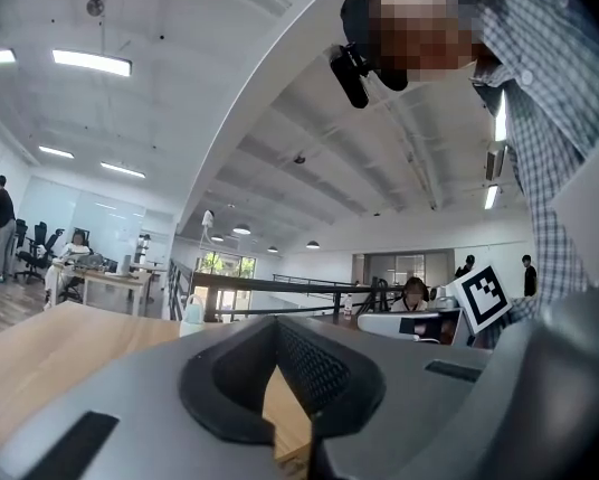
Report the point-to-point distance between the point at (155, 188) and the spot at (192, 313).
18.6 feet
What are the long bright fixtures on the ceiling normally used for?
They are used to light up the room.
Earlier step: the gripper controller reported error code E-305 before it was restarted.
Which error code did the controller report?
E-305
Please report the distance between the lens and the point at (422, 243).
16.2 feet
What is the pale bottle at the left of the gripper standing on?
The wooden tabletop
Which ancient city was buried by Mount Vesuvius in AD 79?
Pompeii
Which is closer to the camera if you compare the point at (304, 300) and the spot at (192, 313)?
the spot at (192, 313)
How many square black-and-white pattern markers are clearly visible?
One
